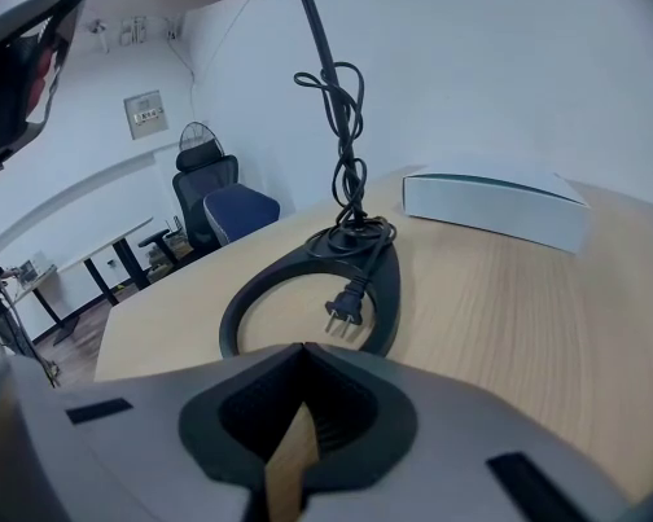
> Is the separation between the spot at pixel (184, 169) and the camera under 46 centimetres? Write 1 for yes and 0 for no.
0
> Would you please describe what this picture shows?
A gripper reaches over a light wooden table holding a black stand with a cord wrapped around its pole and a white box, with office chairs and another desk in the background.
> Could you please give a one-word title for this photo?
Workspace
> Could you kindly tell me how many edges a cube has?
Twelve edges
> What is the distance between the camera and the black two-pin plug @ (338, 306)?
~14.3 centimetres.
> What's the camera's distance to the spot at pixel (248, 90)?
~110.5 centimetres.
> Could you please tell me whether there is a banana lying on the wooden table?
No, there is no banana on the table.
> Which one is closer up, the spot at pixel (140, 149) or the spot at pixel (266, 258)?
The spot at pixel (266, 258).
